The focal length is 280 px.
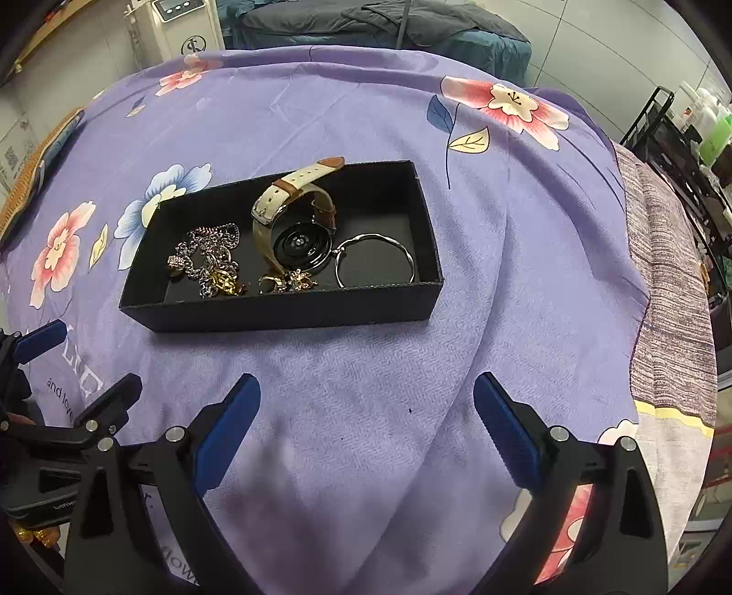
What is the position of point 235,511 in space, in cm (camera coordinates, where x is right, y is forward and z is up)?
(-7.4, 11.3, -12.3)

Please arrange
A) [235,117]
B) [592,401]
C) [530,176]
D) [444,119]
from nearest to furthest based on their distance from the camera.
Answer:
[592,401] → [530,176] → [444,119] → [235,117]

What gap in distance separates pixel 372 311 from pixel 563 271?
0.491ft

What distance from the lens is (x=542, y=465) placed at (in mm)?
57

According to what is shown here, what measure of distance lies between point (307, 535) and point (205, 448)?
3.70 inches

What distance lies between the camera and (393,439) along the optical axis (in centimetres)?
13.1

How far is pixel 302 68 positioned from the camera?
0.31 m

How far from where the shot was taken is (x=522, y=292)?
154 mm

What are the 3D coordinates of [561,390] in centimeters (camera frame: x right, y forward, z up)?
(11.7, 13.2, -5.6)

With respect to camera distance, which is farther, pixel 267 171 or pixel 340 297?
pixel 267 171

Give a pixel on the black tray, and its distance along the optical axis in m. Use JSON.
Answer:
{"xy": [293, 316], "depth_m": 0.146}

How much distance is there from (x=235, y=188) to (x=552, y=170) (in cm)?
26.1

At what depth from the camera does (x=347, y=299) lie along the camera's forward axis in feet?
0.43

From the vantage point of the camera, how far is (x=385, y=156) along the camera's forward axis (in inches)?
8.90

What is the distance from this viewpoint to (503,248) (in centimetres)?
17.0

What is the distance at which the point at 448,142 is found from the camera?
23.1cm

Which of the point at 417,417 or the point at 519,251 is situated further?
the point at 519,251

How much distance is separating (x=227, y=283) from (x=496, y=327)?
169 millimetres
